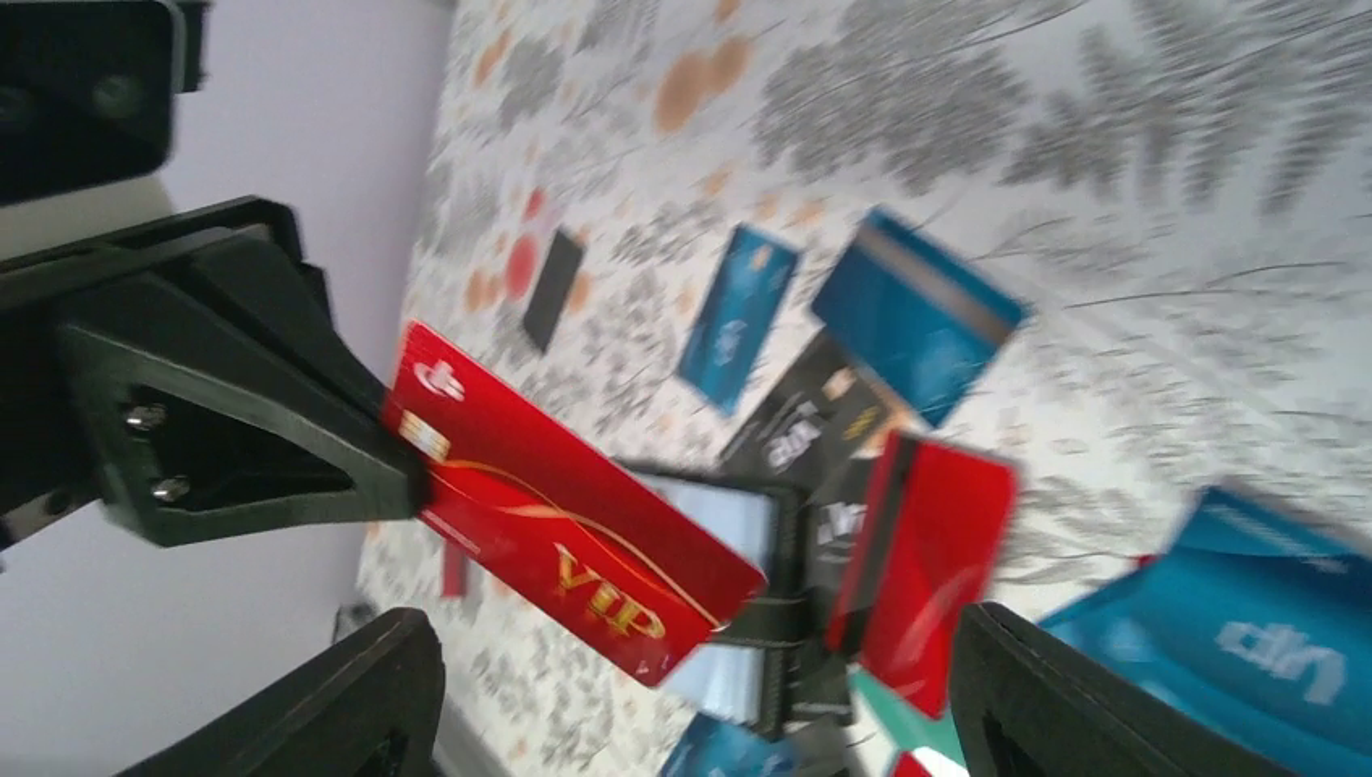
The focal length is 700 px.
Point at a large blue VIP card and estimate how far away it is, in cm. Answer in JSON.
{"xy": [906, 308], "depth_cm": 26.7}
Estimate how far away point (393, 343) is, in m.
0.805
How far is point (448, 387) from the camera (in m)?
0.138
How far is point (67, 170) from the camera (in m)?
0.142
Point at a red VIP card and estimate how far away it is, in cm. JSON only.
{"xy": [555, 518], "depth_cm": 14.2}
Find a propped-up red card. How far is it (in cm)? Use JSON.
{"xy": [940, 492], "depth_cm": 24.2}
